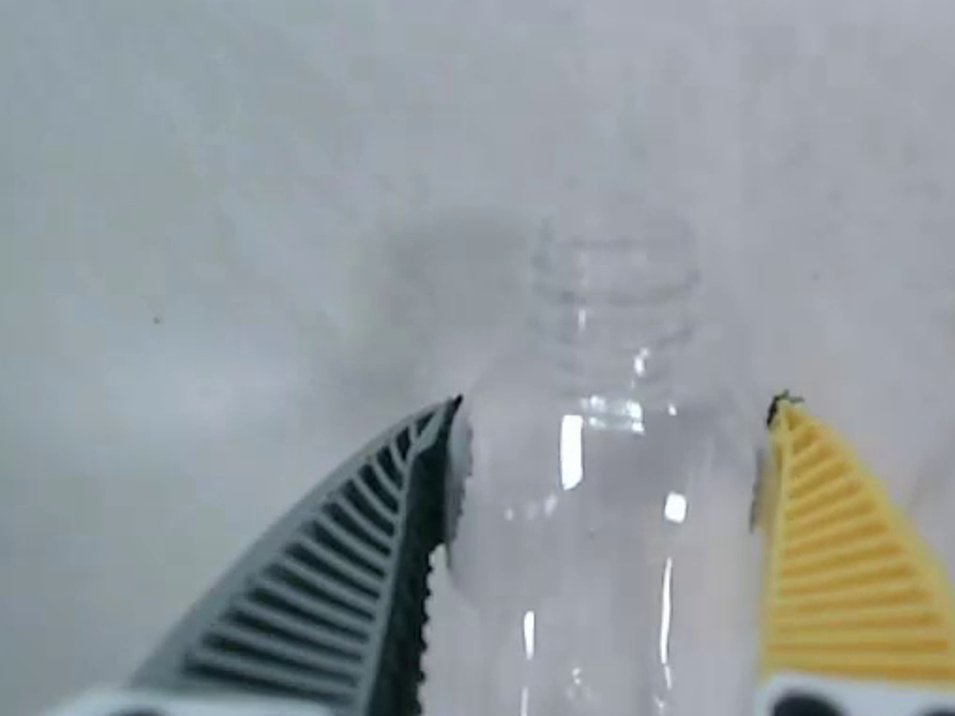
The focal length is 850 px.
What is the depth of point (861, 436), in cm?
12.8
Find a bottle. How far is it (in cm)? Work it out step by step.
Position in the image: (576, 406)
Edges: (468, 474), (755, 484)
Size in pixels = √((755 − 468)² + (484 − 474)²) = 287 px
Real size ≈ 4.0 cm
Distance = focal length × real size ÷ size in pixels = 850 × 4.0 ÷ 287 = 11.8 cm
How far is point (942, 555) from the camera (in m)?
0.132
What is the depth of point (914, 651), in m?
0.084
